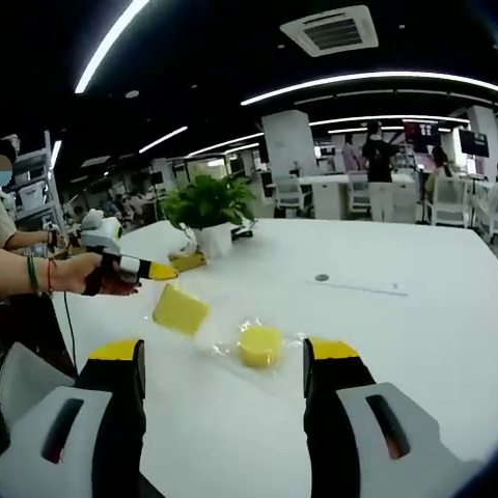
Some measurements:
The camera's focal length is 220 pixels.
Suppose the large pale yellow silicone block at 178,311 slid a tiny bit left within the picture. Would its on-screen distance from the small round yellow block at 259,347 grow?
Yes
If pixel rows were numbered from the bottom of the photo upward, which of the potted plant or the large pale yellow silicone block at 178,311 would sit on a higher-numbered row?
The potted plant
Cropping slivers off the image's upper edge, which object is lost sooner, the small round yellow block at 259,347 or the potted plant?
The potted plant
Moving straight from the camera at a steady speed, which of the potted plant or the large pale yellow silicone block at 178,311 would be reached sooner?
The large pale yellow silicone block
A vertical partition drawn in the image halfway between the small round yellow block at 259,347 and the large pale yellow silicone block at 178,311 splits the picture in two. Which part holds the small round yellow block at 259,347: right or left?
Right
